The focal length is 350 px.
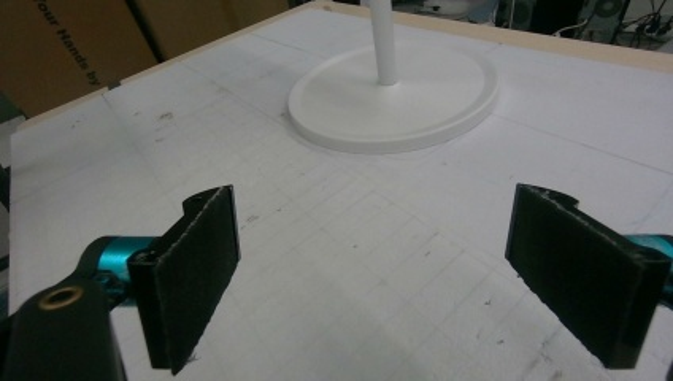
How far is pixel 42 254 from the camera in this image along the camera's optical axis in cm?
26.8

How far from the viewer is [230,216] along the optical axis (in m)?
0.10

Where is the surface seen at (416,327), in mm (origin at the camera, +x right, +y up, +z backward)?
(41, -70, -174)

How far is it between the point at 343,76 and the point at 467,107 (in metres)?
0.14

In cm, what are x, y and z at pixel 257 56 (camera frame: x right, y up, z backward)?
(-11.4, 19.5, -50.2)

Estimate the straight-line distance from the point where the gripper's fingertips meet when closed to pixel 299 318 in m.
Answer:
0.10

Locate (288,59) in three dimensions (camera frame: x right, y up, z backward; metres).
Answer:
(-0.065, 0.178, -0.471)

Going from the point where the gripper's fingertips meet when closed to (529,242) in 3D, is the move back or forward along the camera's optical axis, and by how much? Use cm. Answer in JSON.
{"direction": "back", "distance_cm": 1.9}

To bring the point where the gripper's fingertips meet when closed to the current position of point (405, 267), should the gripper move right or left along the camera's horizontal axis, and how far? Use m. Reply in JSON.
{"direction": "right", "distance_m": 0.032}

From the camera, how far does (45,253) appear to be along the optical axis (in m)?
0.27

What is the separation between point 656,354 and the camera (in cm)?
14.7

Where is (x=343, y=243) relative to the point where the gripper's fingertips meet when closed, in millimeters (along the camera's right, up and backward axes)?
(-4, -28, -109)

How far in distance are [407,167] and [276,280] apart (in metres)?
0.13

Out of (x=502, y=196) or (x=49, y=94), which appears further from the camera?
(x=49, y=94)

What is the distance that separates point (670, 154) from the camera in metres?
0.23

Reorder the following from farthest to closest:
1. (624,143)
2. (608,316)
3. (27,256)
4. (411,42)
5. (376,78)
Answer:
(411,42) → (376,78) → (27,256) → (624,143) → (608,316)

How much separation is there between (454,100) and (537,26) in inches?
55.62

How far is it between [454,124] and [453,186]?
63 mm

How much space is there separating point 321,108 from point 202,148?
0.12m

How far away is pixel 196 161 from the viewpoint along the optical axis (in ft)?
1.07

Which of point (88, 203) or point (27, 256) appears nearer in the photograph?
point (27, 256)

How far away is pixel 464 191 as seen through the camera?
0.23 metres

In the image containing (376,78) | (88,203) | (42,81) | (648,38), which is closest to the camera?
(88,203)

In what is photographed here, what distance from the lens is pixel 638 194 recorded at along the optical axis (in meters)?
0.21

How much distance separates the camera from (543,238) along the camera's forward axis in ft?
0.29

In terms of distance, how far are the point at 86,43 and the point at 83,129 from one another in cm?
93.0

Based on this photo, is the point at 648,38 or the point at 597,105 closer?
the point at 597,105
